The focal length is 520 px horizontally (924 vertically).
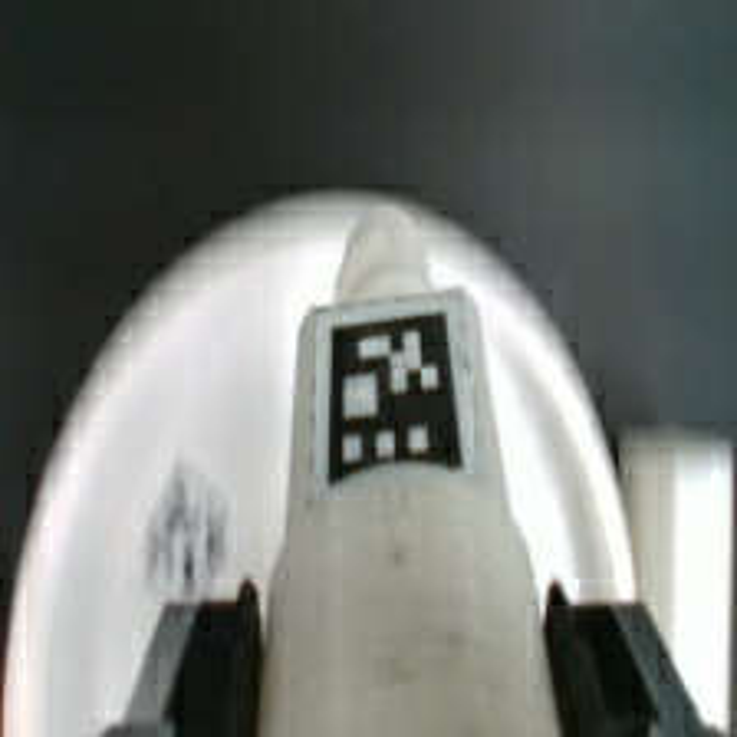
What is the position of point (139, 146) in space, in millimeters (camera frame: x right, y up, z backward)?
(-75, 39, -168)

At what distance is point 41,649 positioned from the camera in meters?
0.158

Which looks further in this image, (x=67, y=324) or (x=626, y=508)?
(x=626, y=508)

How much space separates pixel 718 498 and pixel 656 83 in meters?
0.089

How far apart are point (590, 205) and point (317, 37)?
10.3 cm

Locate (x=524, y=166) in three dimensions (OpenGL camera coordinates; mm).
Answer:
(54, 39, -185)

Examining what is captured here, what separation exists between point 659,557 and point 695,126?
9.2cm

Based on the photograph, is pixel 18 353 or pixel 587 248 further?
pixel 587 248

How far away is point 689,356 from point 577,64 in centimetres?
7.6

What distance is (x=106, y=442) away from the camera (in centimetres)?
16.0

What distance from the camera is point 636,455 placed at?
0.624ft

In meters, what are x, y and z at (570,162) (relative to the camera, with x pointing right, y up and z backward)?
(0.071, 0.040, -0.188)

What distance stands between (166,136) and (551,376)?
0.445ft

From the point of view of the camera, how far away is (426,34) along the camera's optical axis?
0.180 m

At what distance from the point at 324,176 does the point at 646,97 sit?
0.394 feet

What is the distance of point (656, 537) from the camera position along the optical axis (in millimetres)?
189

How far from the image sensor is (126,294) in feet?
0.550

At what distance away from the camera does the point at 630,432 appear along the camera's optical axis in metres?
0.194

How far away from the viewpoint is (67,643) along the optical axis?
0.528ft

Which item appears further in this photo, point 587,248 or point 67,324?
point 587,248

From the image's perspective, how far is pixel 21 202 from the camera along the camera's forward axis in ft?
0.533
